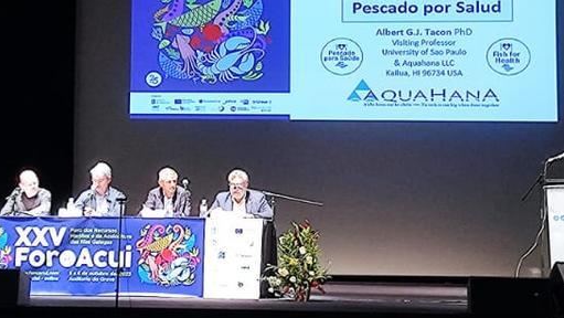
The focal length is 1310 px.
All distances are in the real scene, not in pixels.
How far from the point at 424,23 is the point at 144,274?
120 inches

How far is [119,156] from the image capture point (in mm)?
10575

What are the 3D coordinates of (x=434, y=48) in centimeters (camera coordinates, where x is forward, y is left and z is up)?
(991, -115, 84)

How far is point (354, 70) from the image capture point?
10060 millimetres

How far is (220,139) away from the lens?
34.3 feet

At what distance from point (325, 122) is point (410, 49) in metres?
0.89

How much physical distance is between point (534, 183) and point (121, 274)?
11.3 feet

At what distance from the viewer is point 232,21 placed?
402 inches

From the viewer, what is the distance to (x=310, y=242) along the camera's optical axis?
27.5ft

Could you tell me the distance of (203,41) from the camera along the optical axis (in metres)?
10.3

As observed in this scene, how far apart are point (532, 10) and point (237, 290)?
3281mm

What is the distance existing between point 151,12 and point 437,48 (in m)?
2.29

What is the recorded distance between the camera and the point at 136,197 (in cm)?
1053

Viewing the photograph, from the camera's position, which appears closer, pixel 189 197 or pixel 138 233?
pixel 138 233

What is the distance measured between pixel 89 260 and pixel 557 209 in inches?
126

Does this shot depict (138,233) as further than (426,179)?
No

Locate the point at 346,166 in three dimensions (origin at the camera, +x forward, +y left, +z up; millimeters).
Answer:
(10292, -502, -56)

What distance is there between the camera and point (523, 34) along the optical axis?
9.84 metres

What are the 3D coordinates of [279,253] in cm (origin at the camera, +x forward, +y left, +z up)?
(834, 1, -60)

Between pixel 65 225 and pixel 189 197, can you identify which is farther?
pixel 189 197

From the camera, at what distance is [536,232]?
398 inches
